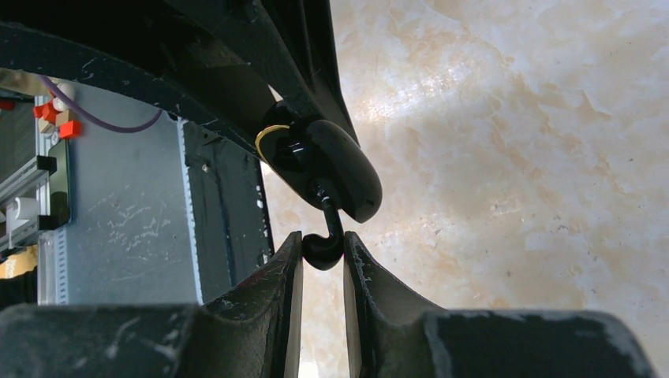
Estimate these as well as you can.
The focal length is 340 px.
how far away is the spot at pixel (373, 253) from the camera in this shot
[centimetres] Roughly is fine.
It's 32 centimetres away.

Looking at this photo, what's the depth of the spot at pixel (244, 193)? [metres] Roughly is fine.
0.40 metres.

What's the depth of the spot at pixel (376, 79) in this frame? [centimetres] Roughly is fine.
Around 33 centimetres.

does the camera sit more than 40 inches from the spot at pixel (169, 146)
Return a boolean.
false

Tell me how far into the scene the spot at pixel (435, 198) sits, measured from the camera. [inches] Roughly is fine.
The depth is 11 inches.

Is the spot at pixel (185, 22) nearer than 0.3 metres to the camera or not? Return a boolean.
true

